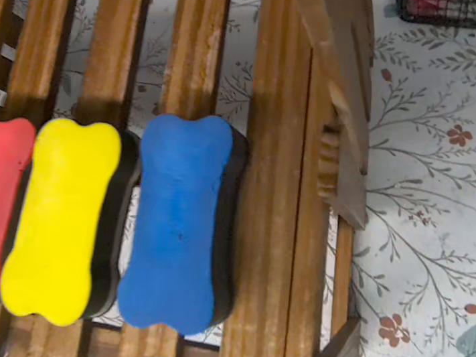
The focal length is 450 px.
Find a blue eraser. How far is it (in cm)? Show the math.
Position in the image: (177, 283)
Endpoints: (136, 215), (232, 230)
Apparent size = sqrt((232 - 136)**2 + (230 - 215)**2) = 97 px
Physical size ~ 3.6 cm
Distance = focal length * physical size / apparent size = 450 * 3.6 / 97 = 16.7 cm
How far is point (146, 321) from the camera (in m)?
0.159
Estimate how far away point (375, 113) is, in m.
0.331
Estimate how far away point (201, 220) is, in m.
0.163
